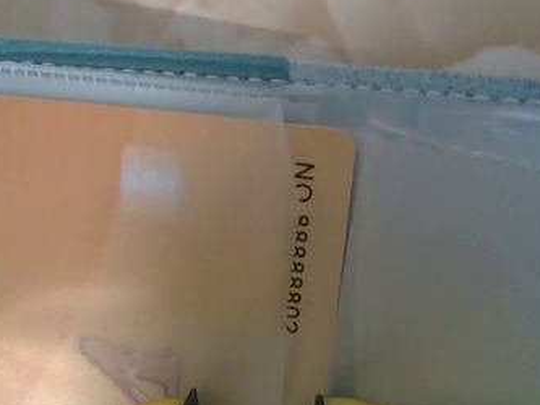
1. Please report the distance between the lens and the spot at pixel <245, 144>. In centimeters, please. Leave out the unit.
8.2
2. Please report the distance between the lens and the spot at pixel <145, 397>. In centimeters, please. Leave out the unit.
9.4
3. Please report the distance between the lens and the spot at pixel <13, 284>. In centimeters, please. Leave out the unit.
9.4
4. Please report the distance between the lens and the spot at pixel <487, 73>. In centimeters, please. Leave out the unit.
8.1
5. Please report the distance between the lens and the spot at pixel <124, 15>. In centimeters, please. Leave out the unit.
9.8
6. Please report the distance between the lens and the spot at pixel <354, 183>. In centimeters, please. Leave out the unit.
8.2
